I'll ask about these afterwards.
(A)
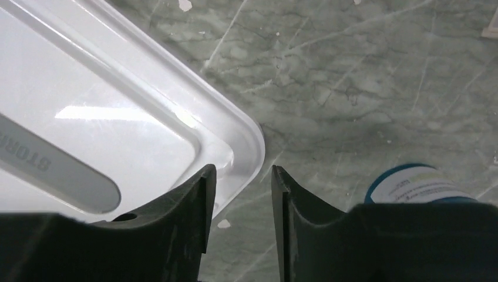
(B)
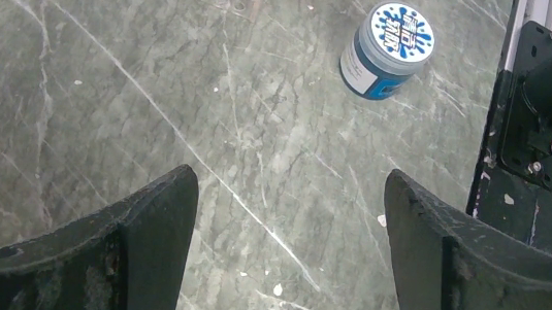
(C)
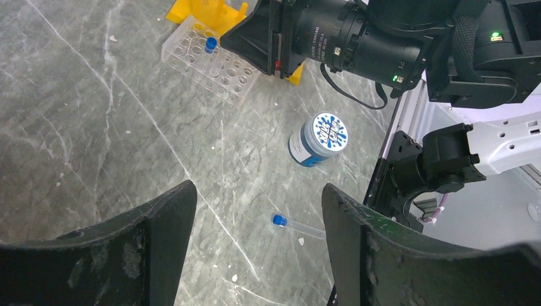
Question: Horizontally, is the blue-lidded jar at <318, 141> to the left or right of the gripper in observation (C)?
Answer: right

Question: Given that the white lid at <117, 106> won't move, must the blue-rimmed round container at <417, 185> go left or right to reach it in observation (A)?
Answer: left

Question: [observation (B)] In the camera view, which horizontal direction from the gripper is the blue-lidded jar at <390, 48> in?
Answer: right

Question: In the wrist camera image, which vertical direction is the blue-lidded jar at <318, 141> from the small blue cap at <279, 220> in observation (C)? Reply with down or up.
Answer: up

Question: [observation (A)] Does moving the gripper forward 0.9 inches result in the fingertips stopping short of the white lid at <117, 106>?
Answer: Yes.

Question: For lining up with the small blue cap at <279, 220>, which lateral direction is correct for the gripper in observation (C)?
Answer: right

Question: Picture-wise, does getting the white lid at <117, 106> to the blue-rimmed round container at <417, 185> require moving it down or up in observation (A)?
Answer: down

